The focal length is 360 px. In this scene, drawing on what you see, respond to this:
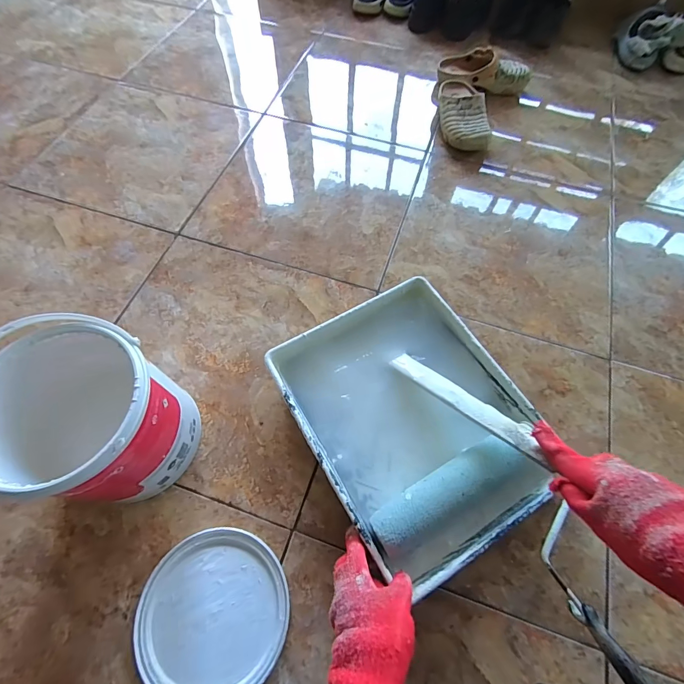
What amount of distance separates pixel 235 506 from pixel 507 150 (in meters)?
0.90

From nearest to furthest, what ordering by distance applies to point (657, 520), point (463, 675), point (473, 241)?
point (657, 520), point (463, 675), point (473, 241)

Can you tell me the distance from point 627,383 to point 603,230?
326mm

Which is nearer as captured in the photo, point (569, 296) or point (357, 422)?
point (357, 422)

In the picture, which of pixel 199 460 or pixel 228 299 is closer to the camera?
pixel 199 460

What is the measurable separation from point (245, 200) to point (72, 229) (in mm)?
337

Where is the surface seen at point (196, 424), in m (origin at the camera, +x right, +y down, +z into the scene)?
(-0.208, 0.118, 0.516)

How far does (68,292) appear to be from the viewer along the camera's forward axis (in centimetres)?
63.8

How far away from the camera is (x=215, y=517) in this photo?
0.48m

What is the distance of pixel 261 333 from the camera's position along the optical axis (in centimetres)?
60.7

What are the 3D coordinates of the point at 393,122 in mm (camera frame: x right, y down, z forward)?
(243, -1041, 1712)

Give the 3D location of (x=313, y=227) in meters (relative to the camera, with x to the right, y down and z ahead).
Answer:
(-0.056, -0.224, 0.708)

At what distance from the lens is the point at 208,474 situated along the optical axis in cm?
50.8

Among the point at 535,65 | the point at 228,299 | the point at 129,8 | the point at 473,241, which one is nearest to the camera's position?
the point at 228,299

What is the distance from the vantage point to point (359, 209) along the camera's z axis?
2.407 feet

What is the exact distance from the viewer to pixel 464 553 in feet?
1.36

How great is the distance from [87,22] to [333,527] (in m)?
1.49

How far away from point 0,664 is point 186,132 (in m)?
0.95

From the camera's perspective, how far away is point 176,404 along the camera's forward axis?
457 millimetres

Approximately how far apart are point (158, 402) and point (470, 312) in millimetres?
501

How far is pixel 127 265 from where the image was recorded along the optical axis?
2.183 feet

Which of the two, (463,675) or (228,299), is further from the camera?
(228,299)

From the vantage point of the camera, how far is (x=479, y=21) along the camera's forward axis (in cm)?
108.3
